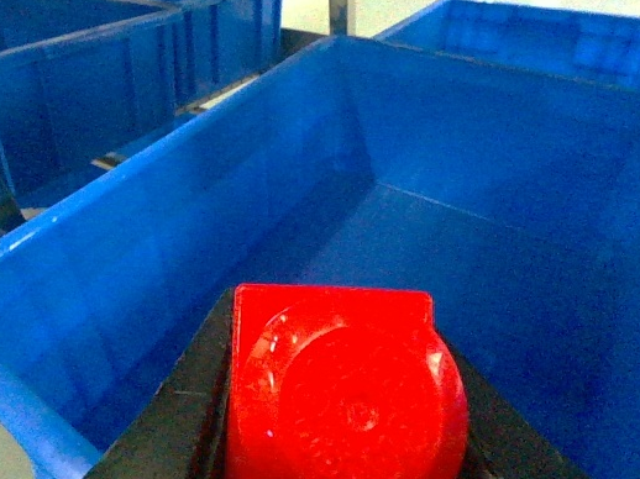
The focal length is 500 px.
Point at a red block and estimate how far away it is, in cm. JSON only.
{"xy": [346, 384], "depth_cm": 6.4}
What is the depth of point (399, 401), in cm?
6.3
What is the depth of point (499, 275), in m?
0.450
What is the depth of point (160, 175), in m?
0.335
